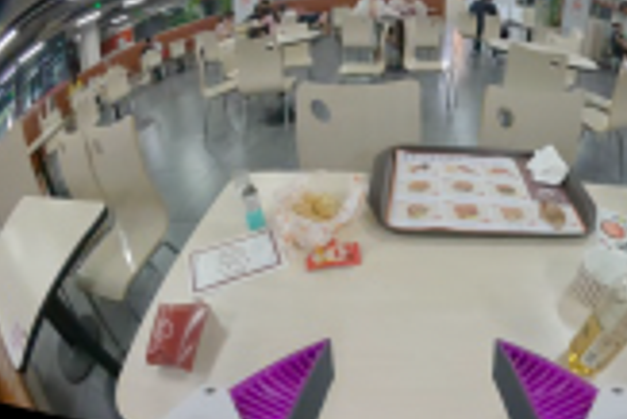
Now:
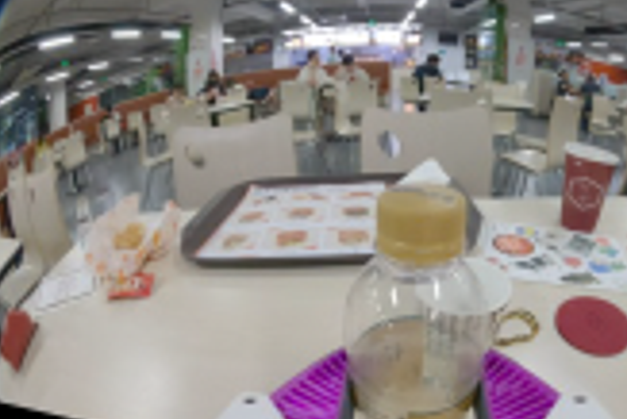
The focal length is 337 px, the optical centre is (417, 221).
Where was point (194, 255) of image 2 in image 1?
[387, 224]
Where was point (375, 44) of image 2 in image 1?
out of view
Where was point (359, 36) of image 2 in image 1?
out of view
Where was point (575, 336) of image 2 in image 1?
out of view
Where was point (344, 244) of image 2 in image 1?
[508, 220]
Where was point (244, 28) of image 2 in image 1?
out of view
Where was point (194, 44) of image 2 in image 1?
out of view
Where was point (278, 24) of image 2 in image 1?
out of view
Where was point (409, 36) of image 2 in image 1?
out of view
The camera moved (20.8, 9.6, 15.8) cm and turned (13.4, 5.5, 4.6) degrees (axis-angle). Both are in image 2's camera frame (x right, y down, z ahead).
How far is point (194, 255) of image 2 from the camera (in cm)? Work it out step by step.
Match in image 1: (387, 224)
Lens distortion: too large to triangulate
Estimated depth ≈ 37.6 cm
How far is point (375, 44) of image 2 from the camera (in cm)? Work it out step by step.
Match in image 1: out of view, so can't triangulate
Estimated depth ≈ 674.6 cm
